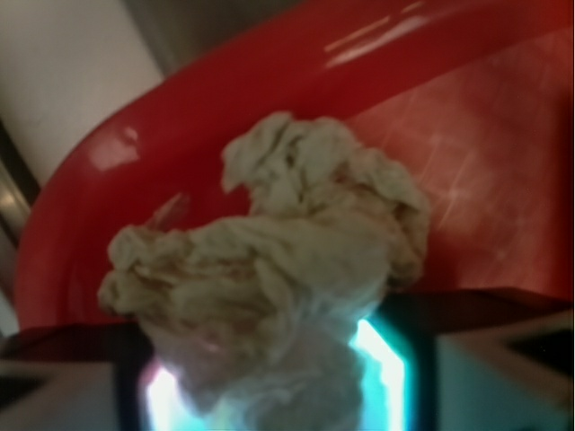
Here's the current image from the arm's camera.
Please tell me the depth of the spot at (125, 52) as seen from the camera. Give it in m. Looks like 0.064 m.
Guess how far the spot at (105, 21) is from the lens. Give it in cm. It's 6.2 cm away.
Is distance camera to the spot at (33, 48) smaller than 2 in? no
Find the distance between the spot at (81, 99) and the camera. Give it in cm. 6.8 cm, roughly.
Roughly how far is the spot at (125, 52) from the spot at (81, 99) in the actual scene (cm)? approx 1.6 cm
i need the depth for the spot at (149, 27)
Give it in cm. The depth is 6.2 cm.
